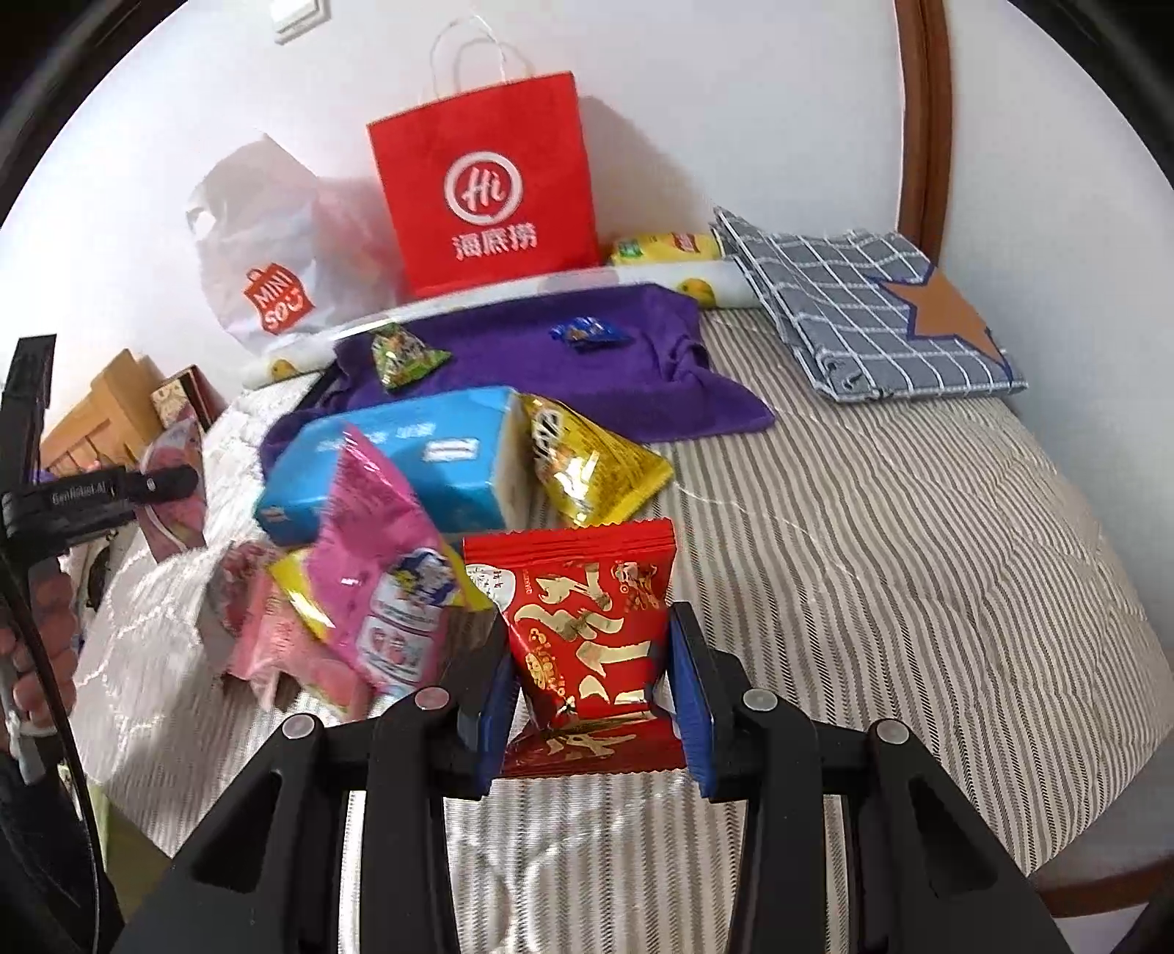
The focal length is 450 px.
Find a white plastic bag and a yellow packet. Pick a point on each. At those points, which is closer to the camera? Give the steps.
White plastic bag: pixel (291, 266), depth ≈ 38.2 cm
Yellow packet: pixel (596, 478), depth ≈ 23.0 cm
Comparison: 23.0 < 38.2
Closer to the camera: yellow packet
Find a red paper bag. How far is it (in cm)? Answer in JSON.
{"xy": [486, 177], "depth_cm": 37.3}
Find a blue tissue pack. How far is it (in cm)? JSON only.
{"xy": [458, 445], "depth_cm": 21.0}
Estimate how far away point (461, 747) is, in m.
0.07
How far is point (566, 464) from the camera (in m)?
0.23
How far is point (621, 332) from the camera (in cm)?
38.3
